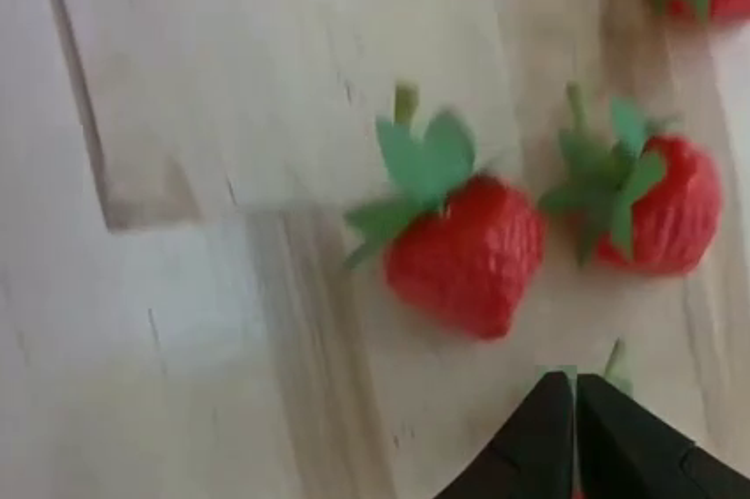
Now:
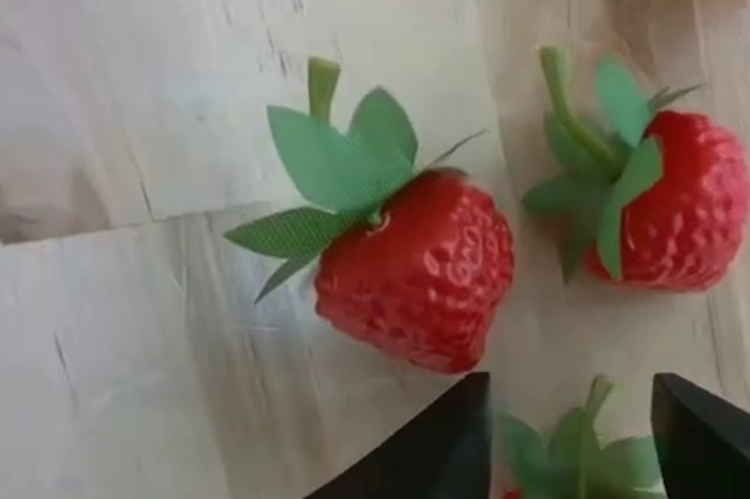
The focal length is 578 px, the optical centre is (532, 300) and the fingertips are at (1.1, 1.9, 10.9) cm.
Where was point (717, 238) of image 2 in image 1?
[699, 231]
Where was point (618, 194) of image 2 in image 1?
[626, 195]
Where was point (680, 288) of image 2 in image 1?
[669, 271]
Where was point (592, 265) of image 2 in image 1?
[603, 251]
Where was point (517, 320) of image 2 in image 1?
[535, 301]
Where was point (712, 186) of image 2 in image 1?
[695, 189]
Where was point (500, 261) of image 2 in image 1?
[537, 246]
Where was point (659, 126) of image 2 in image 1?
[656, 142]
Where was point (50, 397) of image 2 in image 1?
[144, 365]
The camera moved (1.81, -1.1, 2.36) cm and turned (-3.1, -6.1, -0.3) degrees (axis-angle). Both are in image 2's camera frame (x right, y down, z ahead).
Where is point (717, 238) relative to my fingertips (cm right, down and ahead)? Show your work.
In image 1: (699, 231)
Lens distortion: small
Without the rotation = (699, 231) rotated by (3.1, 6.1, 0.3) degrees = (770, 197)
Shift in x = 770 − 717 = 53 px
Pixels from centre = 770 − 532 = 238 px
Depth = (focal length × move right − pixels from centre × move ahead) ÷ shift = (578 × 1.81 − 238 × 2.36) ÷ 53 = (1046.18 − 561.68) ÷ 53 = 484.5 ÷ 53 = 9.1 cm
Right of the camera = (x − centre x) × depth ÷ focal length = (717 − 532) × 9.1 ÷ 578 = 2.9 cm
Down from the camera = (y − centre y) × depth ÷ focal length = (238 − 300) × 9.1 ÷ 578 = -1.0 cm
From the fingertips = (right, down, depth) − fingertips = (2.9, -1.0, 9.1) − (1.1, 1.9, 10.9) = (1.8, -2.9, -1.8) cm
Would the fingertips close on that exact spot? no
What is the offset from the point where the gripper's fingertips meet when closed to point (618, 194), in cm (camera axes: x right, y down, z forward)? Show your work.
In image 1: (626, 195)
Lens distortion: small
Without the rotation = (626, 195) rotated by (3.1, 6.1, 0.3) degrees = (693, 160)
Shift in x = 693 − 618 = 75 px
Pixels from centre = 693 − 532 = 161 px
Depth = (focal length × move right − pixels from centre × move ahead) ÷ shift = (578 × 1.81 − 161 × 2.36) ÷ 75 = (1046.18 − 379.96) ÷ 75 = 666.22 ÷ 75 = 8.9 cm
Right of the camera = (x − centre x) × depth ÷ focal length = (618 − 532) × 8.9 ÷ 578 = 1.3 cm
Down from the camera = (y − centre y) × depth ÷ focal length = (194 − 300) × 8.9 ÷ 578 = -1.6 cm
From the fingertips = (right, down, depth) − fingertips = (1.3, -1.6, 8.9) − (1.1, 1.9, 10.9) = (0.2, -3.5, -2.0) cm
Would the fingertips close on that exact spot? no
